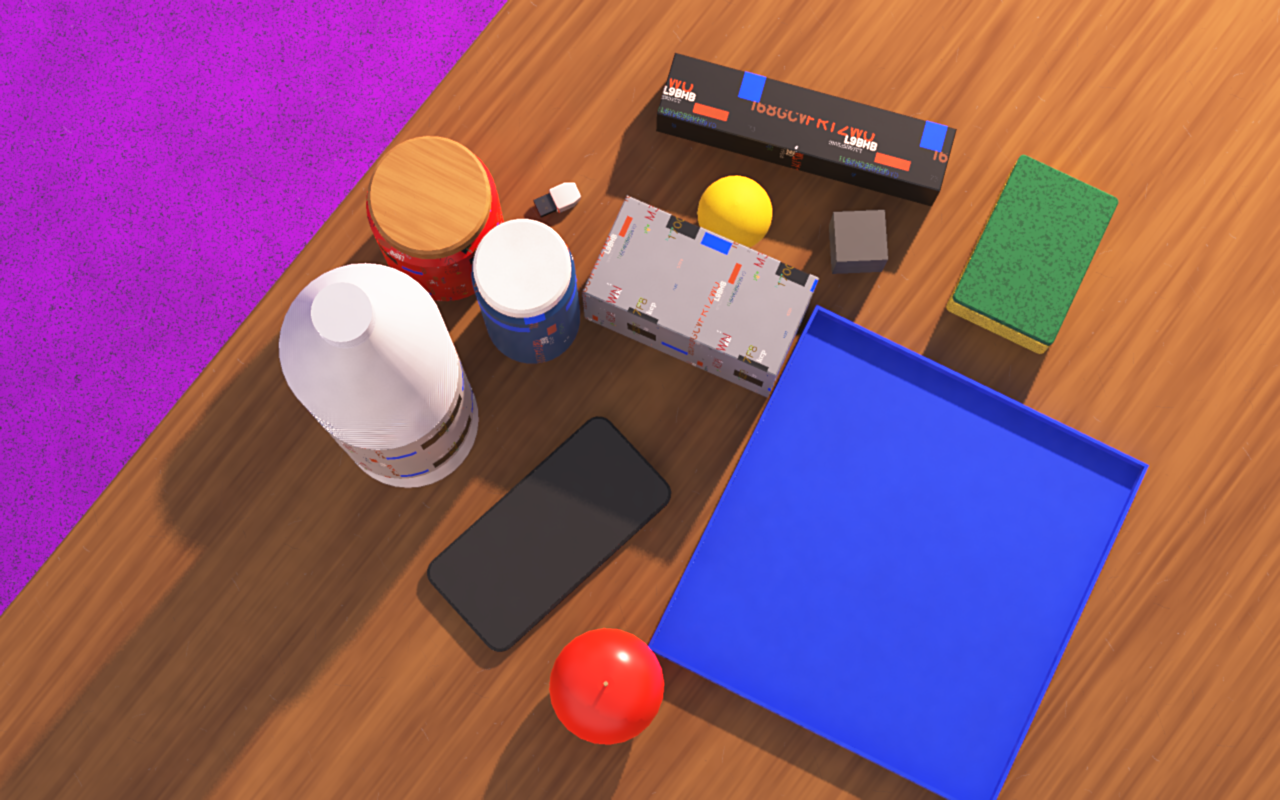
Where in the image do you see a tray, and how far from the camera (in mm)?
(899, 559), 1285 mm

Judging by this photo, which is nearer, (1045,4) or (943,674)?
(943,674)

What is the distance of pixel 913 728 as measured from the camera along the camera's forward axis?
126.6 centimetres

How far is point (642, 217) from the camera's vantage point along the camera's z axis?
4.103 ft

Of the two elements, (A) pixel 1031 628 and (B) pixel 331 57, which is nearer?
(A) pixel 1031 628

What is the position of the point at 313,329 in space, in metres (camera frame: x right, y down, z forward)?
(-0.165, -0.036, 1.027)

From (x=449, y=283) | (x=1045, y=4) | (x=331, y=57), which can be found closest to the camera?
(x=449, y=283)

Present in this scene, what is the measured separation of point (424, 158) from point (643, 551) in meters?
0.283

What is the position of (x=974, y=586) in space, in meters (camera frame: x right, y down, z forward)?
(0.211, 0.117, 1.282)

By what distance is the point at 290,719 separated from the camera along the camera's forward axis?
1.269 meters

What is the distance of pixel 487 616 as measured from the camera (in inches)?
50.10

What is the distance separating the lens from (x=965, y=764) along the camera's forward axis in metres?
1.263

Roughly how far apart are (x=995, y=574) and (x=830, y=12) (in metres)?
0.386

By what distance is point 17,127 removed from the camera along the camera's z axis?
6.673ft

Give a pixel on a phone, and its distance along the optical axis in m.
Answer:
[549, 533], 1.282 m

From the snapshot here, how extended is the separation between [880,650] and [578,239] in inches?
12.88

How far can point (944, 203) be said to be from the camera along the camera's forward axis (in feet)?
4.363

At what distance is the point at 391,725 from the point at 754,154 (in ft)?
1.420

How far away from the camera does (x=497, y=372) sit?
1.309m
